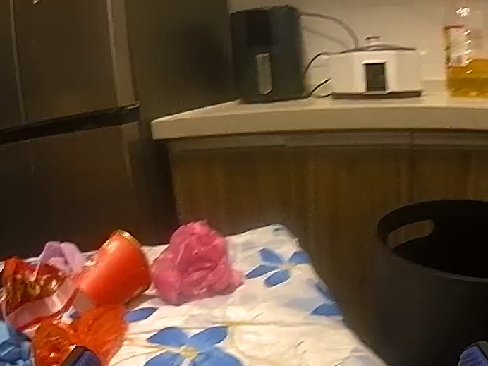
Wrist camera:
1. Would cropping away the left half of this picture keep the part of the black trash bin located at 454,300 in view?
Yes
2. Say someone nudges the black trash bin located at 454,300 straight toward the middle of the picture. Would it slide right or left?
Left
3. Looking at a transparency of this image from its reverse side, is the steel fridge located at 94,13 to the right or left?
Right
